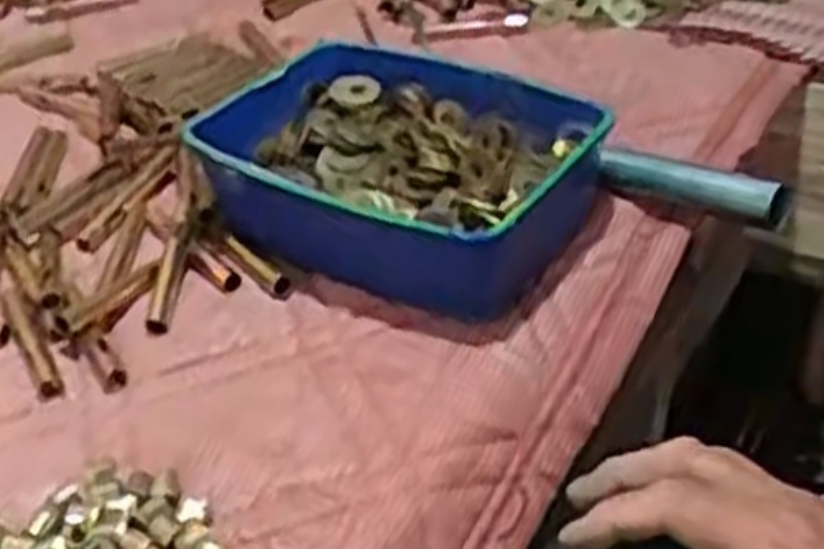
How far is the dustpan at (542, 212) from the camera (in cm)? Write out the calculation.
Opposite edges: (279, 70), (774, 224)
True size ≈ 27.6 cm
Size in the image = sqrt((774 - 279)^2 + (224 - 70)^2) = 518 px
Focal length ≈ 1210 px
Distance = focal length * true size / size in the image = 1210 * 27.6 / 518 = 64.5 cm
